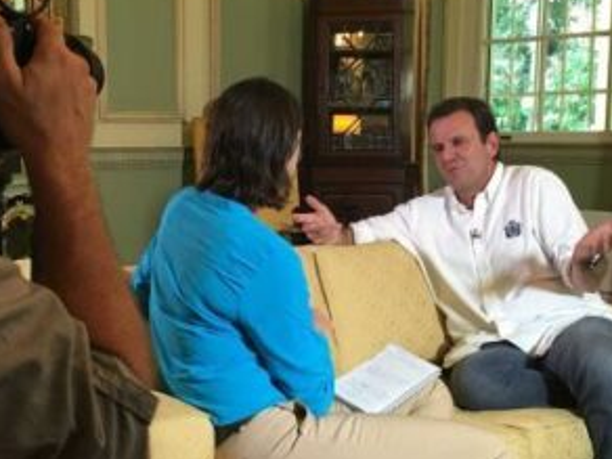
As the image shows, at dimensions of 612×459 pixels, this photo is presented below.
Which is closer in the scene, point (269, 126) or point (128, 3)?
point (269, 126)

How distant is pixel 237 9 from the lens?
16.1 feet

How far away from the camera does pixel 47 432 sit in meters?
0.56

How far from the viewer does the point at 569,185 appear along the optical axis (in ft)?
16.1

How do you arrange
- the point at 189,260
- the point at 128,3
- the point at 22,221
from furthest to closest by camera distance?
the point at 128,3, the point at 22,221, the point at 189,260

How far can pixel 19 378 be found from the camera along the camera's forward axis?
0.54 meters

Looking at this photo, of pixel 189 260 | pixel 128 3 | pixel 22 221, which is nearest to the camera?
pixel 189 260

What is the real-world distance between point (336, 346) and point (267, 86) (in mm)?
765

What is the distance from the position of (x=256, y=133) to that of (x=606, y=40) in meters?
3.46

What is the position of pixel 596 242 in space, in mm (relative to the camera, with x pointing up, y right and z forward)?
(-29, 660, 2319)

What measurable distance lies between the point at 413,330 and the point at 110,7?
2520 mm

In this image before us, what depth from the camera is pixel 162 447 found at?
162 cm

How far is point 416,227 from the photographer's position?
2675 mm

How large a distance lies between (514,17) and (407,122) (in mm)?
822

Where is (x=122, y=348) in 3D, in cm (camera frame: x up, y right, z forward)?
(-8, -12, 66)

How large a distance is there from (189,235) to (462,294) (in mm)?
1053

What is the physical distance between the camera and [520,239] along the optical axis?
8.25 ft

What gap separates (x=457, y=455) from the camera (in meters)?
1.76

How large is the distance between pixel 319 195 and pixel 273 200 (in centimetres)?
304

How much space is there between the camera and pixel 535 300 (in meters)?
2.48

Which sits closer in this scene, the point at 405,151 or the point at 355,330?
the point at 355,330

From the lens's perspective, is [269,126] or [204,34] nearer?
[269,126]

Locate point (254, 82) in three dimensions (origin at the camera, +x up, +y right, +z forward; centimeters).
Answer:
(27, -10, 186)
